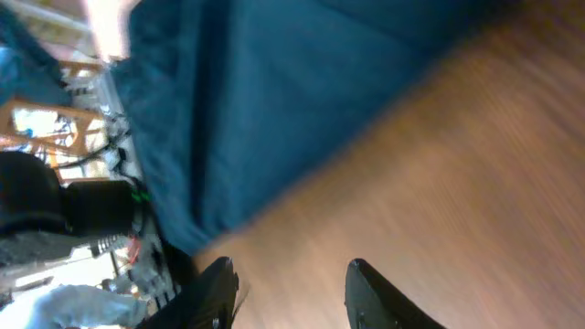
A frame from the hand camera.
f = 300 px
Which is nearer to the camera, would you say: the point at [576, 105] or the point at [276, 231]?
the point at [576, 105]
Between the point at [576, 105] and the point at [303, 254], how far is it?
18.9 centimetres
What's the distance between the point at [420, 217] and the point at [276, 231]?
11.7 centimetres
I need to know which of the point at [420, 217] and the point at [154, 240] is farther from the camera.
the point at [154, 240]
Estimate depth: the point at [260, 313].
26.2 centimetres
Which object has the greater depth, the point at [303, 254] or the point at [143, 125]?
the point at [143, 125]
